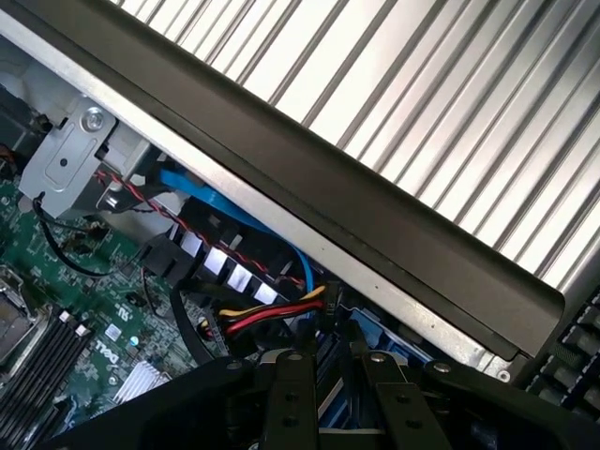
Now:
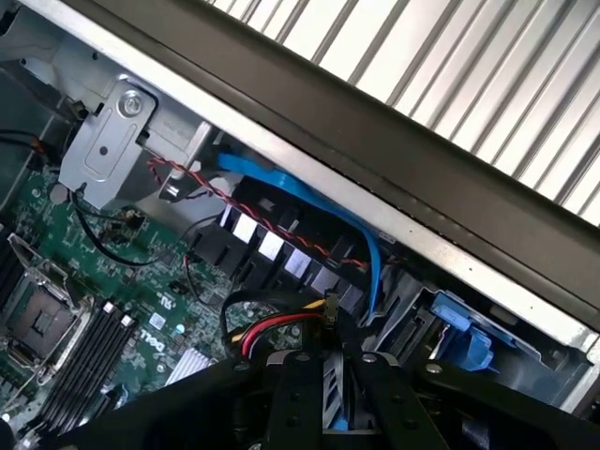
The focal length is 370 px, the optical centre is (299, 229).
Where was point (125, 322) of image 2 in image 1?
[79, 332]
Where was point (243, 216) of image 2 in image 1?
[188, 231]
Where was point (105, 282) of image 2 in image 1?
[65, 291]
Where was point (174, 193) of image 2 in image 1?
[113, 204]
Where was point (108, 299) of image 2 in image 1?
[66, 308]
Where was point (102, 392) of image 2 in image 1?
[52, 403]
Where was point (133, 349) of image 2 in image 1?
[87, 359]
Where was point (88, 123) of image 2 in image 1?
[52, 135]
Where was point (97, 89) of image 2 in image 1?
[62, 105]
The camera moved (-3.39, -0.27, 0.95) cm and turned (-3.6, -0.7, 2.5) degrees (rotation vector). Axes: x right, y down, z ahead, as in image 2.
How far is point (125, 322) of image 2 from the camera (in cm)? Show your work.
Match in image 1: (79, 332)
Lens distortion: small
With the camera's turn undone = (79, 332) rotated by (3.6, 0.7, -2.5) degrees = (93, 316)
Shift in x = 93 - 125 = -32 px
Pixels from centre = 93 - 299 = -206 px
Depth = (focal length * move right - pixels from centre * move ahead) / shift = (370 * (-3.39) - (-206) * 0.95) / (-32) = (-1254.3 - (-195.7)) / (-32) = -1058.6 / (-32) = 33.1 cm
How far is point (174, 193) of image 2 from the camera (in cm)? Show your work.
Match in image 1: (113, 204)
Lens distortion: small
With the camera's turn undone = (113, 204) rotated by (3.6, 0.7, -2.5) degrees = (116, 189)
Shift in x = 116 - 174 = -58 px
Pixels from centre = 116 - 299 = -183 px
Depth = (focal length * move right - pixels from centre * move ahead) / shift = (370 * (-3.39) - (-183) * 0.95) / (-58) = (-1254.3 - (-173.85)) / (-58) = -1080.45 / (-58) = 18.6 cm
